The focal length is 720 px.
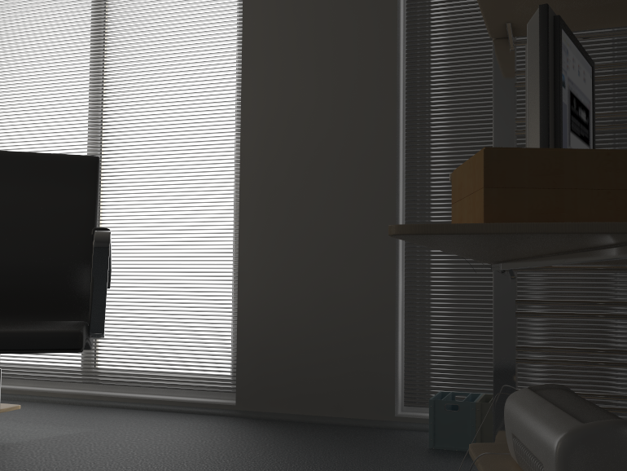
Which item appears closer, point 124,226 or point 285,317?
point 285,317

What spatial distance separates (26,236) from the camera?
2.15 meters

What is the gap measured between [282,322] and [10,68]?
2266mm

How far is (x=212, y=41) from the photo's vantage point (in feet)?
12.4

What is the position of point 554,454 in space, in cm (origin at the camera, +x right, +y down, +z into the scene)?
(37, 34, 109)

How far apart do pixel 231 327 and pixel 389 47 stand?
1570 mm

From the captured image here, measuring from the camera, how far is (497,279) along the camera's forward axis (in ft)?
7.60

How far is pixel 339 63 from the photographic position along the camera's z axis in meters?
3.47

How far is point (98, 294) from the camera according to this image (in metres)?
1.87

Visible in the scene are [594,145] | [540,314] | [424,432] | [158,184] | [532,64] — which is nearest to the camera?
[532,64]

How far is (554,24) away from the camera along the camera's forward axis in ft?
5.64

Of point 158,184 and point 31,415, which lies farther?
point 158,184

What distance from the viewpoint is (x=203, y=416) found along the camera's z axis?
11.5 feet

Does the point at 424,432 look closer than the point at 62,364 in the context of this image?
Yes

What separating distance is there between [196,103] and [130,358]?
4.54ft

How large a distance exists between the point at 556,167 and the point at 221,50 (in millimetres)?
3120

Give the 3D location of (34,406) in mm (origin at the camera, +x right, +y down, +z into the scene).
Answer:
(-1450, 888, 3783)

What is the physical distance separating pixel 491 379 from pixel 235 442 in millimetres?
1156

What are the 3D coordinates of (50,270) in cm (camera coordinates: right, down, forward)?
(-77, 10, 214)

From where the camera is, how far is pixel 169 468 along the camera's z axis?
2.52 meters

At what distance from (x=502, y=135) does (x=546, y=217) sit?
1365mm

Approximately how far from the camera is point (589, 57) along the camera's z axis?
200 centimetres

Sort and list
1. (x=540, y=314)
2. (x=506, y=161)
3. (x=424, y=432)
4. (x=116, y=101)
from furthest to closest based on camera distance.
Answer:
(x=116, y=101), (x=424, y=432), (x=540, y=314), (x=506, y=161)
